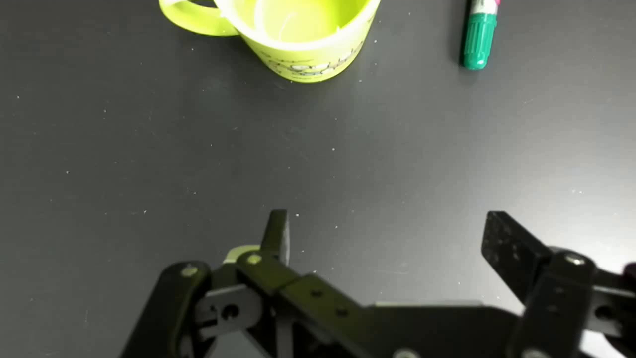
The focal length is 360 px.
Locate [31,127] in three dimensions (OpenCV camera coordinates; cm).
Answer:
(-21.4, -4.0, 27.2)

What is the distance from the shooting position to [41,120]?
10.67 inches

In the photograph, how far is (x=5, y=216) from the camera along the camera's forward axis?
0.28m

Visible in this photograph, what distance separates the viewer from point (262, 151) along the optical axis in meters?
0.27

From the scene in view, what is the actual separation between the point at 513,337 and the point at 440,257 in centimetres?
20.8

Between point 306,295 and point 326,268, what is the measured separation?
7.53 inches

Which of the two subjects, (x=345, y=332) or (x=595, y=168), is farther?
(x=595, y=168)

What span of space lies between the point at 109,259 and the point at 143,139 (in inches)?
3.84

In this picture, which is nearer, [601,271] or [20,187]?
[601,271]

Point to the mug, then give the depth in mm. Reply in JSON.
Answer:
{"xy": [308, 54], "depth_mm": 191}

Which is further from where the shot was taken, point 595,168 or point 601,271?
point 595,168

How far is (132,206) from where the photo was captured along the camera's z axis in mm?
276

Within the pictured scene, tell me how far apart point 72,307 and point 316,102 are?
0.813 feet

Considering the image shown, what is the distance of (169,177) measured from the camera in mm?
273

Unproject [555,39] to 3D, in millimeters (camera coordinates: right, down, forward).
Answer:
(166, -100, 256)

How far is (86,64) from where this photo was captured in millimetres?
266

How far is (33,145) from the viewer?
10.76 inches

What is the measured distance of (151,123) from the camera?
26.9 cm
